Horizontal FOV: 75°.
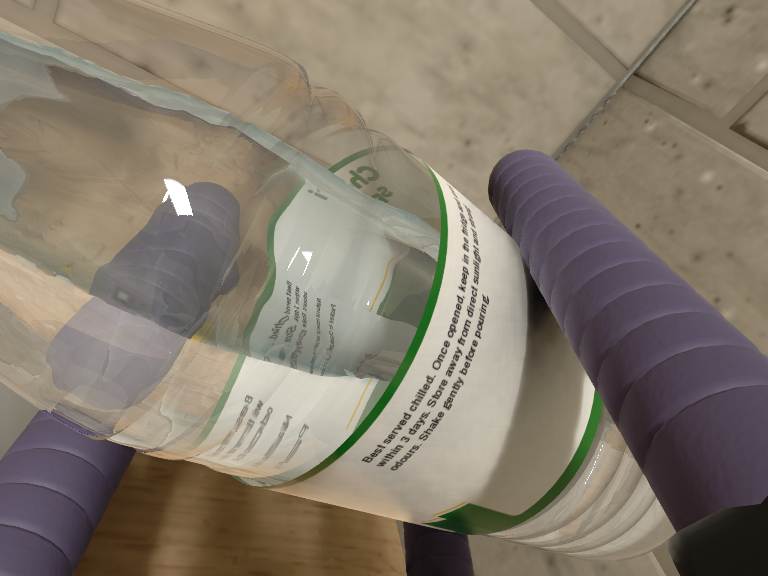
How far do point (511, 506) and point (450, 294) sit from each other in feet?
0.15

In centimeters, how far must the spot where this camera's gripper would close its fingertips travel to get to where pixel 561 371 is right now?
6.6

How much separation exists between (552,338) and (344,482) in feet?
0.14

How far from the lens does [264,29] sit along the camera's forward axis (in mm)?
395

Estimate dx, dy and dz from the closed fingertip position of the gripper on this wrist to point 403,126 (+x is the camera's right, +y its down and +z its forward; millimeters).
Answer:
(21, -158, 330)

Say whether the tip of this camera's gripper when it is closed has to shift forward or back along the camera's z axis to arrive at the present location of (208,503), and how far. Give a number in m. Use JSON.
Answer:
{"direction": "forward", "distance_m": 0.059}

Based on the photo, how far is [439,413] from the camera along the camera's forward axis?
6.9 centimetres

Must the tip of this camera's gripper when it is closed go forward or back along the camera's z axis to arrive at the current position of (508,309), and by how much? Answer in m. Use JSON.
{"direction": "back", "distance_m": 0.065}

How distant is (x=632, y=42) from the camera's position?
18.30 inches

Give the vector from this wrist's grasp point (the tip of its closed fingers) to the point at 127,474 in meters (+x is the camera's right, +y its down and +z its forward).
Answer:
(-0.096, 0.066, 0.049)

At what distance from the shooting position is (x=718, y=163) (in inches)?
15.07

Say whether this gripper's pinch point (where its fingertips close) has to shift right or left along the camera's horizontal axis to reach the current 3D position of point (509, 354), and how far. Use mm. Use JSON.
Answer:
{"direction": "right", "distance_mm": 21}

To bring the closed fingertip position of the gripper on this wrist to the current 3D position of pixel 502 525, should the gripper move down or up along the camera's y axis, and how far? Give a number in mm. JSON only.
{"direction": "down", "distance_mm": 40}

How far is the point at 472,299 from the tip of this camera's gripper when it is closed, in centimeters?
7.2

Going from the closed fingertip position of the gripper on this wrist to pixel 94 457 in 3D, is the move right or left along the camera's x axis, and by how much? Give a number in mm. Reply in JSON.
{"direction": "left", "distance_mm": 42}

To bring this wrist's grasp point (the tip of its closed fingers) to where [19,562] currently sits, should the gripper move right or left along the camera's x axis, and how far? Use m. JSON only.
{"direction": "left", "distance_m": 0.042}

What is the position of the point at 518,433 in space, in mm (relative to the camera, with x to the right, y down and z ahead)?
(21, 23, 79)

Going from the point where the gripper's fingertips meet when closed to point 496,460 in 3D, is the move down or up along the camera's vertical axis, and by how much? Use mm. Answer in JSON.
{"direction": "down", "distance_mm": 22}

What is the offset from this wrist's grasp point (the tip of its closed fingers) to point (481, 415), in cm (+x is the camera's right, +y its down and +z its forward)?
(1.7, 1.4, -6.8)
